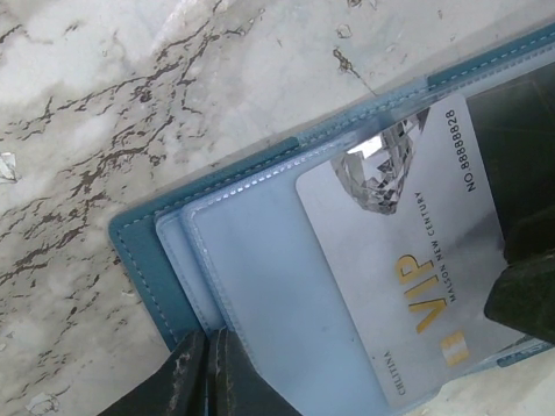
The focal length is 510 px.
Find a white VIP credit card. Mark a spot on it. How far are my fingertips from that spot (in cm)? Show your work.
Where the fingertips would meet: at (211, 341), depth ≈ 14.9 cm
White VIP credit card: at (397, 201), depth ≈ 14.8 cm
Forward = object depth - fingertip depth = 14.8 - 14.9 = -0.1 cm
Right of the fingertips ≈ 5.5 cm
Down from the fingertips ≈ -4.1 cm
Straight-line distance = √(forward² + right² + down²) = √((-0.1)² + 5.5² + (-4.1)²) = 6.9 cm
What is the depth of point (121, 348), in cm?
15.0
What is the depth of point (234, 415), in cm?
8.4
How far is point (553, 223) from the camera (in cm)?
14.0
